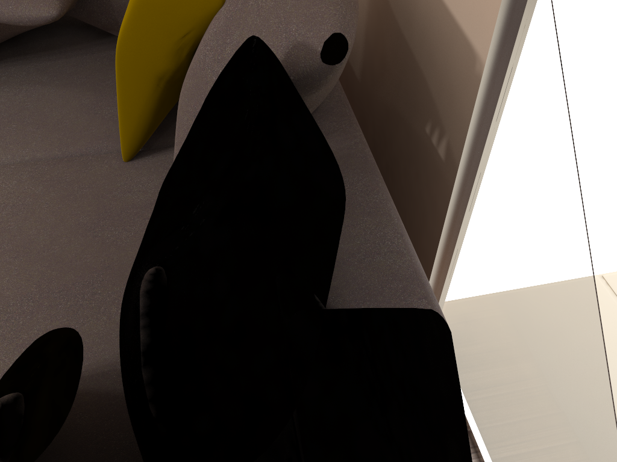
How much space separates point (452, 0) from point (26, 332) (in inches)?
43.3

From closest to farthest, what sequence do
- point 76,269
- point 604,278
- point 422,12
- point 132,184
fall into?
point 76,269
point 422,12
point 132,184
point 604,278

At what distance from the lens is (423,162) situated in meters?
1.43

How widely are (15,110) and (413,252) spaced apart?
127 centimetres

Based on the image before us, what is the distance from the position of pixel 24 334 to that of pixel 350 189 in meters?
0.70

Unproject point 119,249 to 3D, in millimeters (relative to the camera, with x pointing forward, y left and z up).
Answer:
(1214, 431, -42)

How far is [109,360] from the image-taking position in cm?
102

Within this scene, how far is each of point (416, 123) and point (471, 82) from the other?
347 millimetres

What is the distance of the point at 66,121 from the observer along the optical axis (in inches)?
60.9

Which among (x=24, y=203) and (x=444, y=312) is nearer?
(x=24, y=203)

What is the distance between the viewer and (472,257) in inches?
51.6

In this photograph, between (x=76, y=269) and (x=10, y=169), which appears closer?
(x=76, y=269)

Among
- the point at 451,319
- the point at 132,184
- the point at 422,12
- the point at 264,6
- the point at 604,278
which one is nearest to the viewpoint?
the point at 264,6

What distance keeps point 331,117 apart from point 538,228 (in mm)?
510

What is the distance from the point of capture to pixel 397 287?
0.90 meters

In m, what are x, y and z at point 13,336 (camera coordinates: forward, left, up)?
(1.04, 0.58, -0.21)

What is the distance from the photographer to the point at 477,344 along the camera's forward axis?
1.36m

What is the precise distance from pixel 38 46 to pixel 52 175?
0.68 meters

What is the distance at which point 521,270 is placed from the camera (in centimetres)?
109

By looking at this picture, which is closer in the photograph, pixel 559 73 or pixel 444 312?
pixel 559 73

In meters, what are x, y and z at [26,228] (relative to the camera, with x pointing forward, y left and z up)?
(1.25, 0.66, 0.00)

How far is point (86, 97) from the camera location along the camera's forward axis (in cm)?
161

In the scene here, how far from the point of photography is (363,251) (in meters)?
0.95
